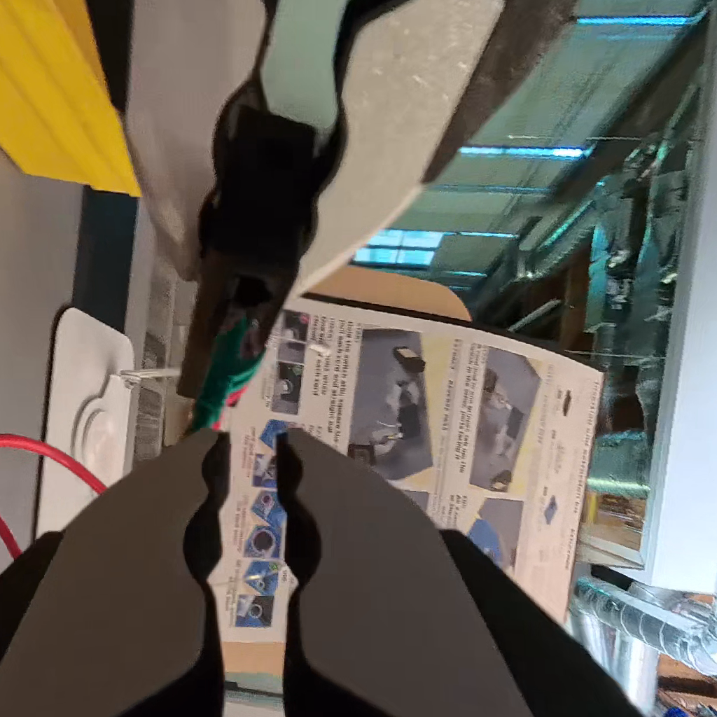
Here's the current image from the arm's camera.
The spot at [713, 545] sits 2744 millimetres from the camera.
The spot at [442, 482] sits 499 millimetres from the camera.
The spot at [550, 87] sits 4995 millimetres from the camera.
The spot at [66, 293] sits 453 millimetres from the camera.
